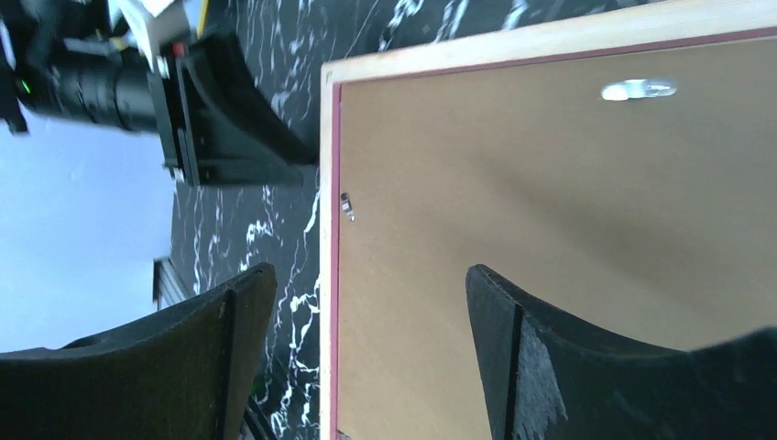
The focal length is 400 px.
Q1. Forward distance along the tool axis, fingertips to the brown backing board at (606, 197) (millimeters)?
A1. 47 millimeters forward.

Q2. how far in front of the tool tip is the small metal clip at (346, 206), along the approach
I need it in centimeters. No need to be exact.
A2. It's 13 centimeters.

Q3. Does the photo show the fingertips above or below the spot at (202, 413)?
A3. In the photo, the fingertips are above the spot at (202, 413).

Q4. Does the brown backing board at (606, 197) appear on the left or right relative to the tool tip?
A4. Right, as far as I can tell.

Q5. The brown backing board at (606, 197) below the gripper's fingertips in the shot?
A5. No.

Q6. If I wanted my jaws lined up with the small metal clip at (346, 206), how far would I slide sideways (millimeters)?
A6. Probably 24 millimeters left.

